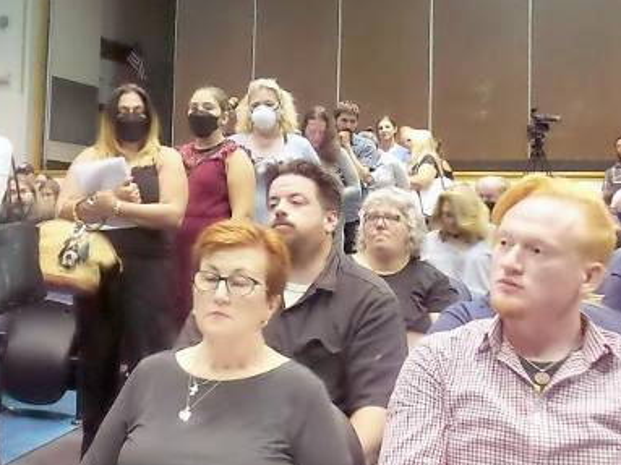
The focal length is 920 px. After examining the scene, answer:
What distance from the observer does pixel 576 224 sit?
4.87ft

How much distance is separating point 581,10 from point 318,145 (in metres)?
5.94

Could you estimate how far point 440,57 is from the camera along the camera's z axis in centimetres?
959

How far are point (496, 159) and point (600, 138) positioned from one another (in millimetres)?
973

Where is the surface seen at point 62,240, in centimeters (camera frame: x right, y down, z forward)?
(-82, 3, 301)

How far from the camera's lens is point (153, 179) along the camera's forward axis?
271cm

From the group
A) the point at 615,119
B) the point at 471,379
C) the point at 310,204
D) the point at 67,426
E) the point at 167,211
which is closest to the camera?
the point at 471,379

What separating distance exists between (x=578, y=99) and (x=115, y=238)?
7253mm

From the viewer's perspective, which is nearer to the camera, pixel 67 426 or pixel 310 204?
pixel 310 204

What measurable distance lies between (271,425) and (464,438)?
1.04 feet

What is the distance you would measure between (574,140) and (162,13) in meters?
5.48

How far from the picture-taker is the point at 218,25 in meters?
10.4

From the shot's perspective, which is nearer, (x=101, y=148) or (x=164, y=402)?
(x=164, y=402)

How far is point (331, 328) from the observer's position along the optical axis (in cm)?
205

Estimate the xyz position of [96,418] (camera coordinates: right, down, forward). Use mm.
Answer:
(-641, 559, 2718)

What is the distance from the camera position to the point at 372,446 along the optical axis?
1.91 metres

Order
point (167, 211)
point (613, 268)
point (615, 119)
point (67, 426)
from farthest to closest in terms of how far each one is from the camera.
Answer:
point (615, 119), point (67, 426), point (613, 268), point (167, 211)

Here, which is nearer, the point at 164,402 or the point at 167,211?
the point at 164,402

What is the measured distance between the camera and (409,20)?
9762 millimetres

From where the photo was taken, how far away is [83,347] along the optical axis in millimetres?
2740

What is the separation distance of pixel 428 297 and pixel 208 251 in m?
1.39

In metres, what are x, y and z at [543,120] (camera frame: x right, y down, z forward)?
(1.99, -0.95, 8.10)

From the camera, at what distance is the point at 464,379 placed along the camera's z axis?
1490mm
